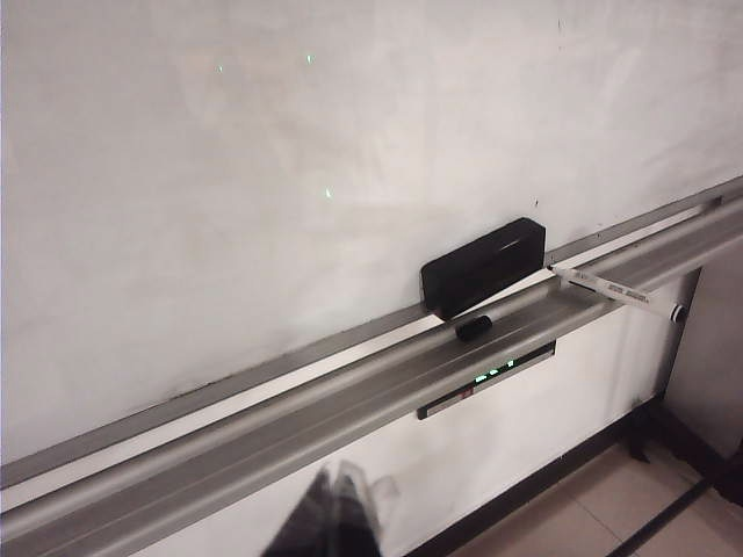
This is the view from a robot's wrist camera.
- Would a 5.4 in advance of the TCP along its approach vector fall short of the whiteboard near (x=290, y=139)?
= yes
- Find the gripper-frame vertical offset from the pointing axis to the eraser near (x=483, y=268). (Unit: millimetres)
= 145 down
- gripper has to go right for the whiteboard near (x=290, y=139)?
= no
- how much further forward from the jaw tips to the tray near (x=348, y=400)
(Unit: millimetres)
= 273
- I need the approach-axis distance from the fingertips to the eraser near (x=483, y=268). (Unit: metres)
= 0.363
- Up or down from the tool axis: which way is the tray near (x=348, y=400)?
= down
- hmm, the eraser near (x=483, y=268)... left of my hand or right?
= right
